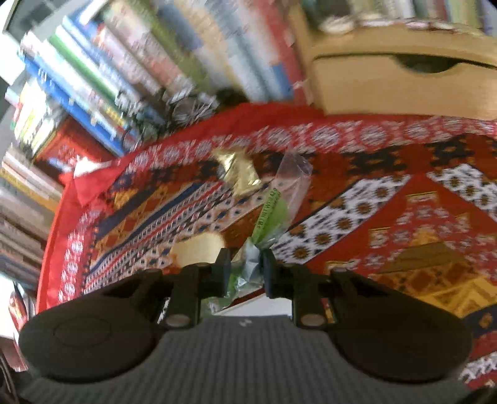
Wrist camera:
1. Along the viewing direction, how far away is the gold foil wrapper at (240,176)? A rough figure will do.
0.23 metres or so.
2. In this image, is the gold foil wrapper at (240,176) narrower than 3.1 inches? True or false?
true
